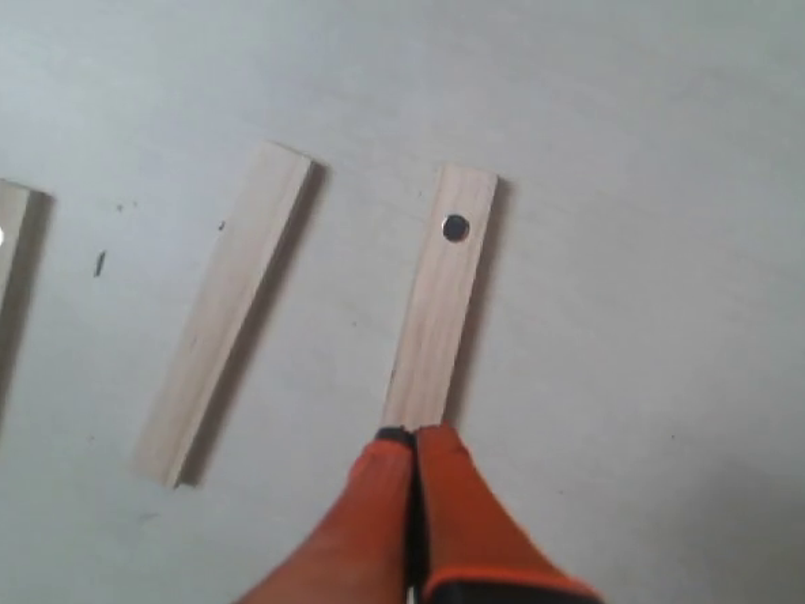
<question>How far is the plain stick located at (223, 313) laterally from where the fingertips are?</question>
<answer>5.6 centimetres to the left.</answer>
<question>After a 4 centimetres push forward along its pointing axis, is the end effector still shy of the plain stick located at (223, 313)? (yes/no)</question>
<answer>Yes.</answer>
